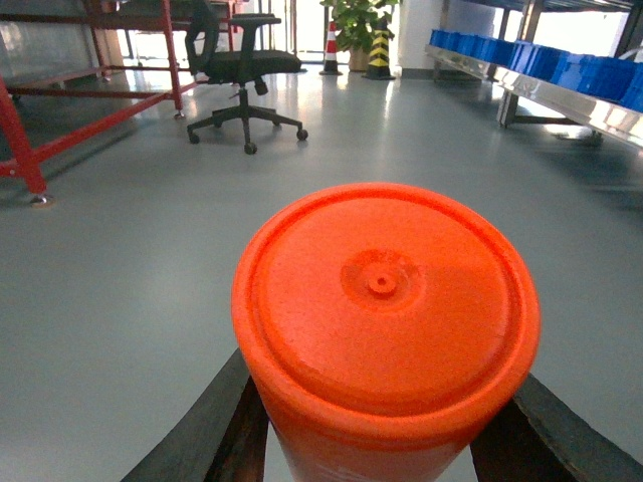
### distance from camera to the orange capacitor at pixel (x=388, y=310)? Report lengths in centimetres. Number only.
6.3

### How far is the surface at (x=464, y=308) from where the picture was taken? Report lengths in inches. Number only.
2.5

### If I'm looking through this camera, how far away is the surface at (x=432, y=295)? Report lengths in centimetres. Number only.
6.5

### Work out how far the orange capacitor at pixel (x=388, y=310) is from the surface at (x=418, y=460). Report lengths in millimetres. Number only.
24

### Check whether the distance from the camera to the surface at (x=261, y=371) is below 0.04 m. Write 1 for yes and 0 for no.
0

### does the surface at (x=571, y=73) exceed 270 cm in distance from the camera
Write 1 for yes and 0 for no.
0

